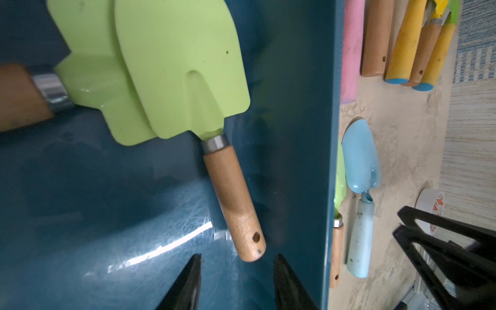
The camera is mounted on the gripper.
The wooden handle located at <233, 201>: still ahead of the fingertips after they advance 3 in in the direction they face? No.
